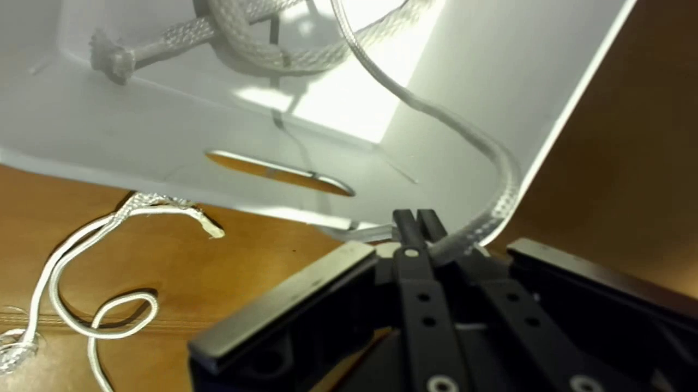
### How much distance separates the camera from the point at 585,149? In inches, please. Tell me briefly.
The point at 585,149 appears at a camera distance of 12.4 in.

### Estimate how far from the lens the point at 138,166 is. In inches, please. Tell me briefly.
The point at 138,166 is at a depth of 6.7 in.

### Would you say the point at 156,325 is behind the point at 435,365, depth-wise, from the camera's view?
yes

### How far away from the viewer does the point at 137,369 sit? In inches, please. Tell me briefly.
The range from the camera to the point at 137,369 is 16.3 in.

